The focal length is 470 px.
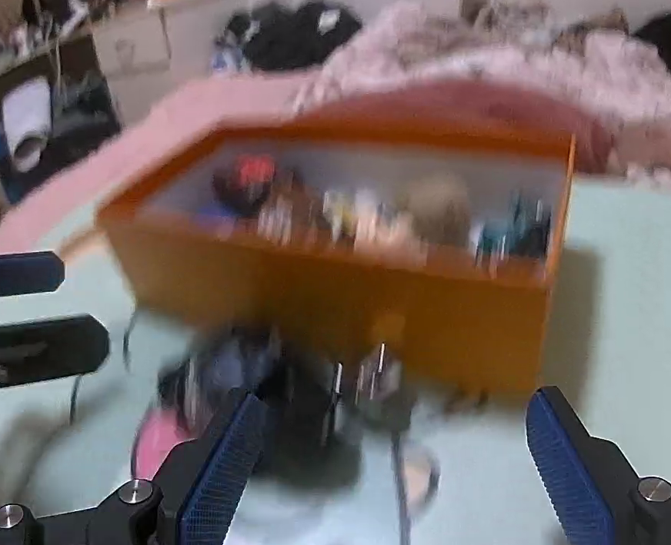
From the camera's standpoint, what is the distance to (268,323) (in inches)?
8.43

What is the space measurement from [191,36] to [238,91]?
558mm

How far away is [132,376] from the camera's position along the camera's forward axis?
230 millimetres

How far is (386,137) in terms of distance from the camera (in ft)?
0.90

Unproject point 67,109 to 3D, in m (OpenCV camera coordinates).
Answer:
(-1.069, -0.623, 1.558)

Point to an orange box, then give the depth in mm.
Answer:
[362,304], 179 mm

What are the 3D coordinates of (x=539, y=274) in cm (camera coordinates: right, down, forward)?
(6.5, 0.1, 14.2)

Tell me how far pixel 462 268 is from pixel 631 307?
118 millimetres

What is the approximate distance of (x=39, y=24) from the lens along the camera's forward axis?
1.65 m

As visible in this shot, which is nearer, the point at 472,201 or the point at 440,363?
the point at 440,363

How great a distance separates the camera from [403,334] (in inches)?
7.11

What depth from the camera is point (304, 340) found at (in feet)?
0.69

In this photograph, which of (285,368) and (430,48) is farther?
(430,48)

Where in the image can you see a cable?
(401, 531)

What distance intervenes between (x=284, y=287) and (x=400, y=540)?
0.352ft

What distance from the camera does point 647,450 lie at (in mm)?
143

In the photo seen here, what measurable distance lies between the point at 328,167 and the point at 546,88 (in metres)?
0.41

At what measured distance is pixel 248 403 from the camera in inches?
4.00

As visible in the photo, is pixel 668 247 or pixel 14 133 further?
pixel 14 133
